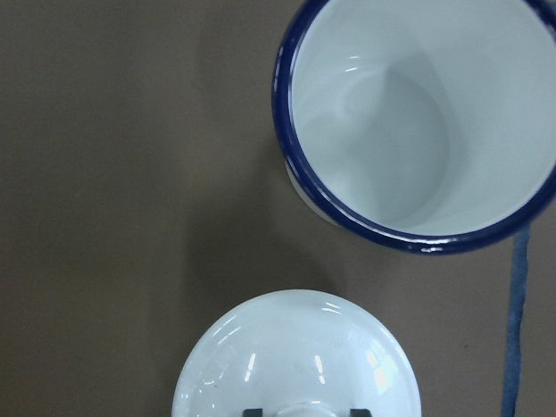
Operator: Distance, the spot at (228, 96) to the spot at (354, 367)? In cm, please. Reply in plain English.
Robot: approx 15.1 centimeters
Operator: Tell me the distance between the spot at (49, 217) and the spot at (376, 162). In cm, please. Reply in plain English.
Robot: Best guess: 17.8 centimeters.
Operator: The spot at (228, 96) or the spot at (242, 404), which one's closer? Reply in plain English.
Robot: The spot at (242, 404), it seems.
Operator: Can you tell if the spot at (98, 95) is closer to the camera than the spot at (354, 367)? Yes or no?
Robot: No
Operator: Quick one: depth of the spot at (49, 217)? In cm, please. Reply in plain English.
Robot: The spot at (49, 217) sits about 22.4 centimeters away.
